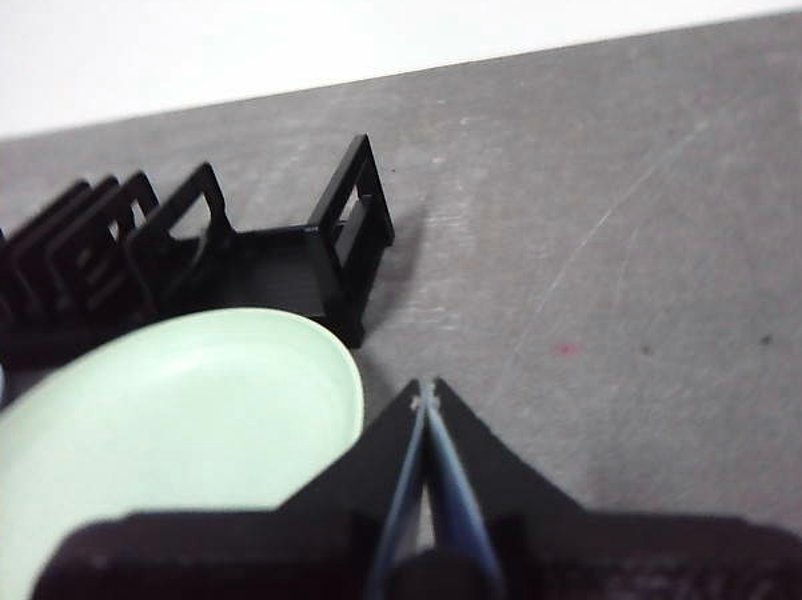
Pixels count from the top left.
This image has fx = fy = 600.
### How far are the fingers' ends from the green plate @ (212, 410)? In cm, please. Leave out the unit.
22

